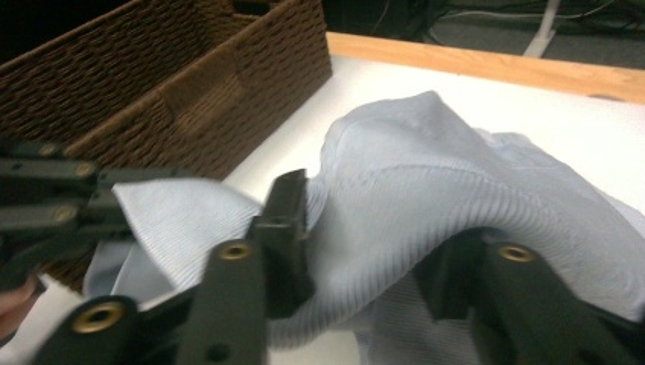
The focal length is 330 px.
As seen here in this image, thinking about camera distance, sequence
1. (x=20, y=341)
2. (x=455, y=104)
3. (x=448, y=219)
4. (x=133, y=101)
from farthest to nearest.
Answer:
1. (x=133, y=101)
2. (x=455, y=104)
3. (x=20, y=341)
4. (x=448, y=219)

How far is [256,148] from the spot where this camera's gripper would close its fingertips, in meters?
0.285

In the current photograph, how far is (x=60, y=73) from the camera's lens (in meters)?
0.413

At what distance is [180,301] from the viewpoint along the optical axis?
0.205ft

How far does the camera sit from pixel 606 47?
1.381 meters

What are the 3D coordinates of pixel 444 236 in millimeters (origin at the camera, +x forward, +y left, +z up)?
(74, -28, -12)

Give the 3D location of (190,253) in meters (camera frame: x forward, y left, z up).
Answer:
(0.118, 0.047, -0.025)

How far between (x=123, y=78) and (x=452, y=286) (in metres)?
0.540

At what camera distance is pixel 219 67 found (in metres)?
0.304

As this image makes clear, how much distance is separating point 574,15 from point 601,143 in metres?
1.694

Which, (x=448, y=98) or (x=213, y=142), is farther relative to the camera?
(x=448, y=98)

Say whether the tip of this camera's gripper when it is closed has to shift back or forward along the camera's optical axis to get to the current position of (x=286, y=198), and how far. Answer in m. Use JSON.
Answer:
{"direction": "back", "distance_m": 0.029}

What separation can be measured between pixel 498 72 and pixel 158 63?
0.490 m

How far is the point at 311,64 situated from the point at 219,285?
385 millimetres

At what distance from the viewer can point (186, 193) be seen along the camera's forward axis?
0.429 ft

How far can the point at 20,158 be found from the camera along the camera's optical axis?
13.8 centimetres

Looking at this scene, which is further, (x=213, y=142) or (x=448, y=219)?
(x=213, y=142)

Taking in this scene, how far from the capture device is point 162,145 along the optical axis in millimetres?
285

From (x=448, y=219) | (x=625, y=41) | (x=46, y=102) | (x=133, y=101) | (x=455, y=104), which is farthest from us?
(x=625, y=41)

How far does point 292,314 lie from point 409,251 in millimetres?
33

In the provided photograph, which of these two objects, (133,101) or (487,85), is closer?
(487,85)

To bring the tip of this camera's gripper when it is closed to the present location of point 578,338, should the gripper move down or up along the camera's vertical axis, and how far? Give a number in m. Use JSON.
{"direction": "down", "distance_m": 0.016}

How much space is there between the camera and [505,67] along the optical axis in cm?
42.9

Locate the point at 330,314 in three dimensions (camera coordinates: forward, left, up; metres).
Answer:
(0.083, -0.002, -0.033)

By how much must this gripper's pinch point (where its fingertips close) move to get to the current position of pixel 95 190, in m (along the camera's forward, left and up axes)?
(0.026, 0.104, 0.003)

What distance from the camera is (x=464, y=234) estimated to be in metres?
0.074

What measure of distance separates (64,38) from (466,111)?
489 mm
